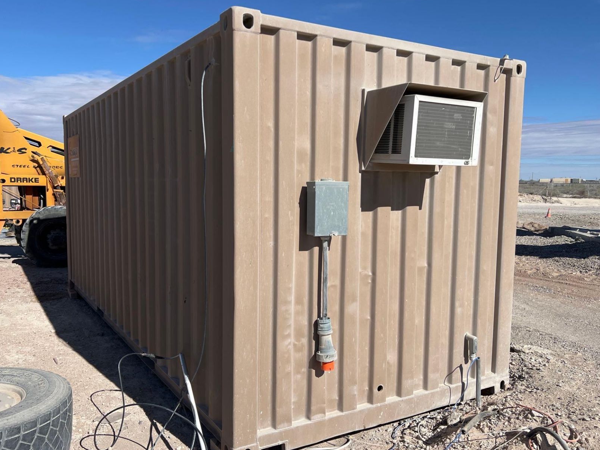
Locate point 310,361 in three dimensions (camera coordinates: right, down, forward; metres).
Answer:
(0.07, 0.91, 3.51)

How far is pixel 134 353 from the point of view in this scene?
4714 mm

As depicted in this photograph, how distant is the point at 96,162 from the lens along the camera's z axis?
20.7 ft

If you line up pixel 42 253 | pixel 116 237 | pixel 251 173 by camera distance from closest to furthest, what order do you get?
pixel 251 173 < pixel 116 237 < pixel 42 253

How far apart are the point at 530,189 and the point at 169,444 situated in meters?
59.6

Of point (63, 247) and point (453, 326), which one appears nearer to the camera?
point (453, 326)

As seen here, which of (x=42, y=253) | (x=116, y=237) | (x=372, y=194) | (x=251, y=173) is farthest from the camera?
(x=42, y=253)

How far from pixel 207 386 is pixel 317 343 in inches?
33.2

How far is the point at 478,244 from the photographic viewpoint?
429 cm

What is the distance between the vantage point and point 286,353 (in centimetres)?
341

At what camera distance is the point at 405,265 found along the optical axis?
3.86 metres

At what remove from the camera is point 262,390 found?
3.34 m

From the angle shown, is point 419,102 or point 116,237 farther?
point 116,237

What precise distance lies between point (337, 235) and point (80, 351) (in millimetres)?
3660

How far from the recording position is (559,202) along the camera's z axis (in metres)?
40.4

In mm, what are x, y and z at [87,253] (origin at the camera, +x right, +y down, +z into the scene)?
(-2899, 389, 7085)

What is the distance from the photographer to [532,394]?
437 centimetres

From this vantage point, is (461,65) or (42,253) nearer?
(461,65)

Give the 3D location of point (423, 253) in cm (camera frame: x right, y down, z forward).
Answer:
(93, 22, 397)

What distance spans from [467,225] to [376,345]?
1.22m

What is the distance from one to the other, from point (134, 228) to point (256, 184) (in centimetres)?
237

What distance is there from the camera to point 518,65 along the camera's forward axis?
431 centimetres

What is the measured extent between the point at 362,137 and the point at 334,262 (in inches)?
34.0
